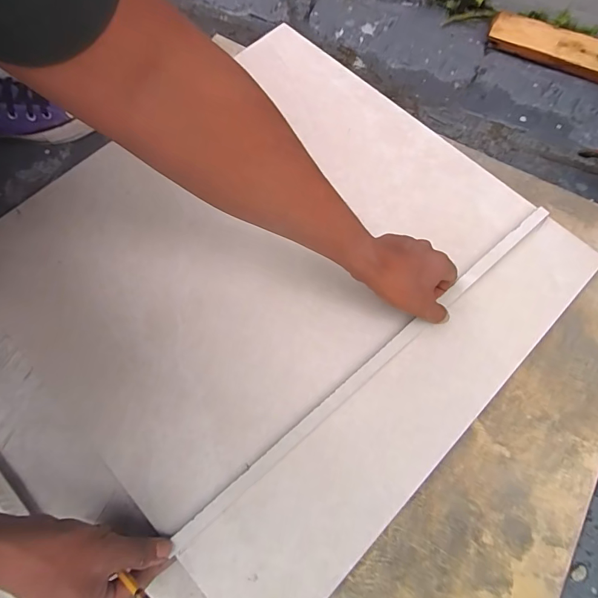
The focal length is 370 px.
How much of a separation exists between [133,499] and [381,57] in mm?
725

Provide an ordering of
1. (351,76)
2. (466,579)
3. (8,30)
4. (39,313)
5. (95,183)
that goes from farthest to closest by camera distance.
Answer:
(351,76) > (95,183) > (39,313) > (466,579) > (8,30)

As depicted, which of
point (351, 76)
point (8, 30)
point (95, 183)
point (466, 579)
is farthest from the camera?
point (351, 76)

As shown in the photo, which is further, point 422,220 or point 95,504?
point 422,220

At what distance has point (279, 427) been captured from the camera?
0.404m

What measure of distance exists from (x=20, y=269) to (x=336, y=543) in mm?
497

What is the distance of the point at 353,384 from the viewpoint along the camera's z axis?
42.0 cm

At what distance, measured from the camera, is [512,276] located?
0.466m

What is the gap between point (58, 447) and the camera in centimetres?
41.6

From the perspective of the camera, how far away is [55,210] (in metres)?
0.498

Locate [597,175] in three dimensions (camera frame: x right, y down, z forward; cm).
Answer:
(43.8, -18.2, 54.3)

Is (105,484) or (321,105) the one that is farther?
(321,105)

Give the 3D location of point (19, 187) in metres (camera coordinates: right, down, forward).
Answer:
(-0.407, -0.162, 0.537)

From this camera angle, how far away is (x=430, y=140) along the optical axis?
53.4cm

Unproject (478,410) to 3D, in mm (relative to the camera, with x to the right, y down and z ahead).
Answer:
(202, 126, 417)

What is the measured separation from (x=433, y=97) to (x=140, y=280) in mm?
522

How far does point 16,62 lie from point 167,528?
0.399 m

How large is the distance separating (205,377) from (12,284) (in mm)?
280

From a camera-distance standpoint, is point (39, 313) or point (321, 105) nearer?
point (39, 313)

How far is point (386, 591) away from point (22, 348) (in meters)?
0.493

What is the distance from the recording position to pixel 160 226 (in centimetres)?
49.2

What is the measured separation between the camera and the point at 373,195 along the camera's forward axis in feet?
1.648

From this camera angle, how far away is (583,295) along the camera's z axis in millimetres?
470
